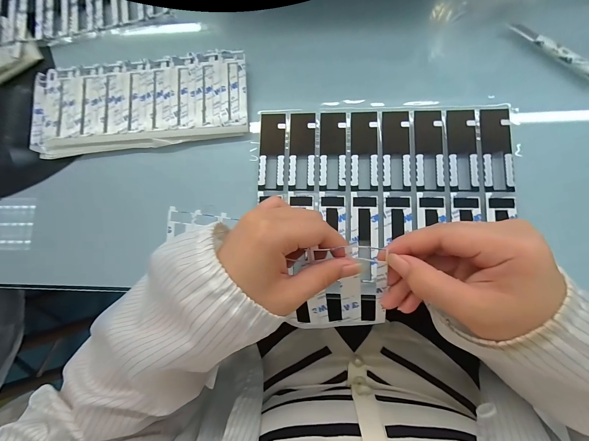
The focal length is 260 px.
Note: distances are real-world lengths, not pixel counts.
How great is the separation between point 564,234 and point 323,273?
32.8 cm

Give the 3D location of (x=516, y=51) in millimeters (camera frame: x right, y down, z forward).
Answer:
(244, -186, 284)

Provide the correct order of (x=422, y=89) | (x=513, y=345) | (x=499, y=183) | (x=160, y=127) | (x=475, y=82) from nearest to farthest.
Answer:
(x=513, y=345), (x=499, y=183), (x=160, y=127), (x=475, y=82), (x=422, y=89)

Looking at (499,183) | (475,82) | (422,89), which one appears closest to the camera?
(499,183)

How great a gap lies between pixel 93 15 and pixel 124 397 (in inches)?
16.69

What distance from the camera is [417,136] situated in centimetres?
26.8

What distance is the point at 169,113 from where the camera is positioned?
11.40 inches

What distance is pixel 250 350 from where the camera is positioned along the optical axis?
0.363 m

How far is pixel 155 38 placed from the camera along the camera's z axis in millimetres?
307

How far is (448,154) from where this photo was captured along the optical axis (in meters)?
0.264

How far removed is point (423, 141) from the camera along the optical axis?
267 mm

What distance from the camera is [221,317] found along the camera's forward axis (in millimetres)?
157

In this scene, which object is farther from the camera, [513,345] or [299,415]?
[299,415]

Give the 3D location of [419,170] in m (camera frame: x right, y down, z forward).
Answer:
(0.127, -0.051, 0.263)

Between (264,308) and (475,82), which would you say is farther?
(475,82)

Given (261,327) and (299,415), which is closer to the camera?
(261,327)

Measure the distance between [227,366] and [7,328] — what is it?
2.545ft

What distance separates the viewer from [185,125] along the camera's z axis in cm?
28.6

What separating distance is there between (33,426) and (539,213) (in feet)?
1.873

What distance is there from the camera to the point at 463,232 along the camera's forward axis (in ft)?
0.520

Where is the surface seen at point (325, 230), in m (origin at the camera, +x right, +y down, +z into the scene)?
(0.022, 0.007, 0.185)

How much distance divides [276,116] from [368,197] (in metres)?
0.134

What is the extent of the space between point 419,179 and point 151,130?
0.965 ft
